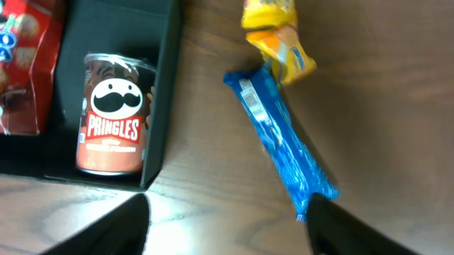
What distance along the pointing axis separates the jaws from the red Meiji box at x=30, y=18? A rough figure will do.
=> approximately 15 centimeters
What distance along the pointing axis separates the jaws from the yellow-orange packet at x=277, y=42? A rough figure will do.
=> approximately 19 centimeters
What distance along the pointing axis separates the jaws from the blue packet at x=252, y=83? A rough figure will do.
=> approximately 16 centimeters
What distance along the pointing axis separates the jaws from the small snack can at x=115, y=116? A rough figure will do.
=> approximately 11 centimeters
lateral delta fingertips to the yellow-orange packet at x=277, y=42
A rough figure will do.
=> 5 centimeters to the right
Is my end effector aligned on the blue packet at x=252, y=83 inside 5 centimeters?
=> yes
